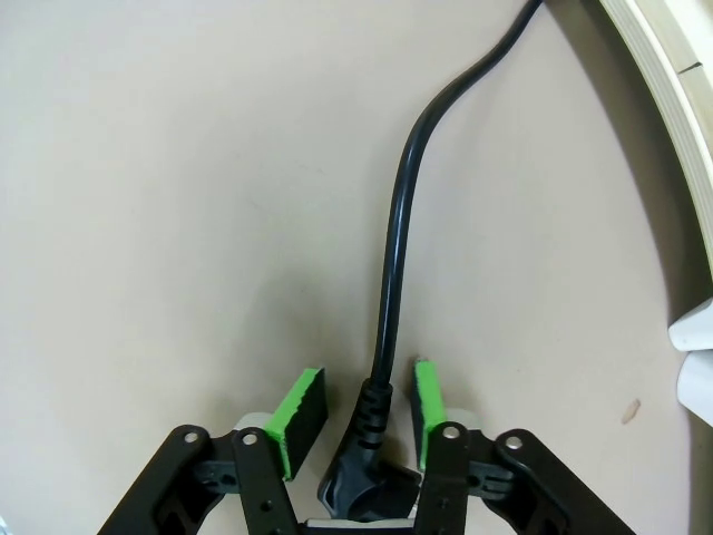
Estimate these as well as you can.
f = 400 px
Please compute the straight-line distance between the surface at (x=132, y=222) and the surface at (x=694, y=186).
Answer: Roughly 10 inches
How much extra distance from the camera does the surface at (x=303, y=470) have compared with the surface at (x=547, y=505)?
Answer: Roughly 3 inches
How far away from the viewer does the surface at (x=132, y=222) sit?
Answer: Roughly 6 inches
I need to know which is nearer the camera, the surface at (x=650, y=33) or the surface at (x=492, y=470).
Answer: The surface at (x=492, y=470)
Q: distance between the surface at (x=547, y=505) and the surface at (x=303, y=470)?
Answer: Roughly 4 inches
